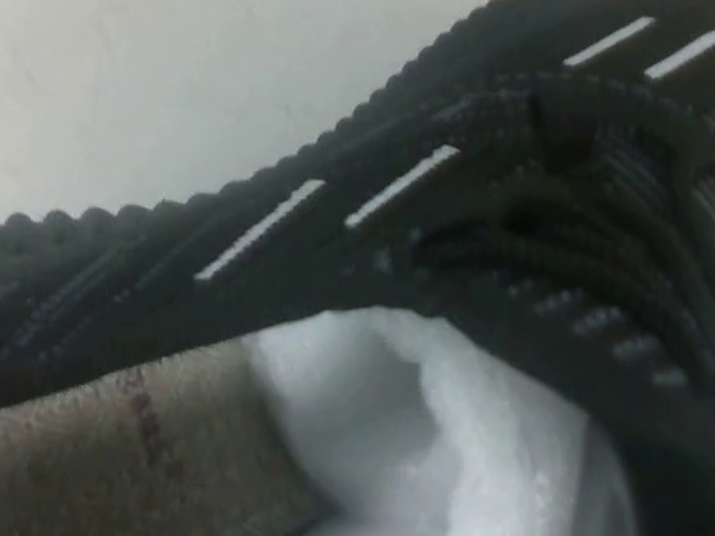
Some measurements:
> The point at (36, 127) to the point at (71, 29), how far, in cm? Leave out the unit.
2.3
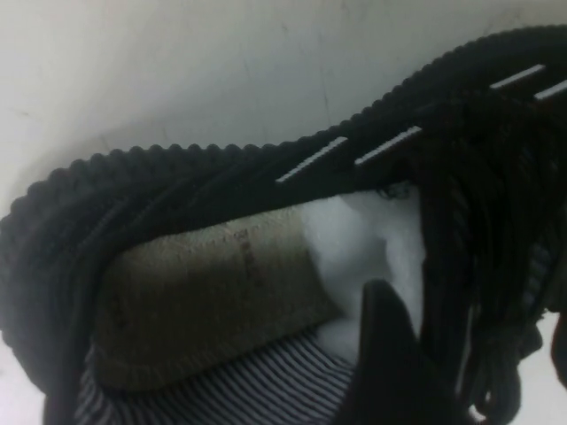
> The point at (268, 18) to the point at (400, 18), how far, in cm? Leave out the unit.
4.9
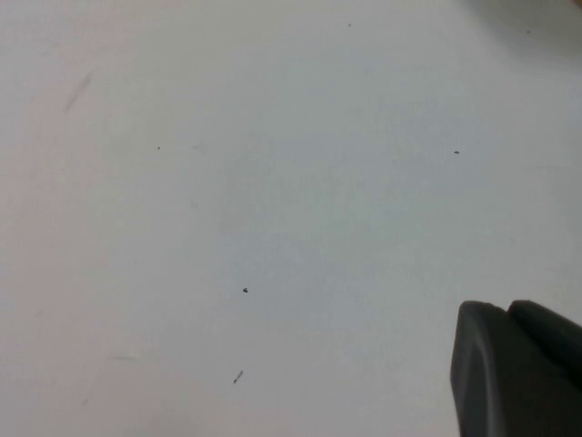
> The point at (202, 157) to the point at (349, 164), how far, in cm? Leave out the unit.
10.2
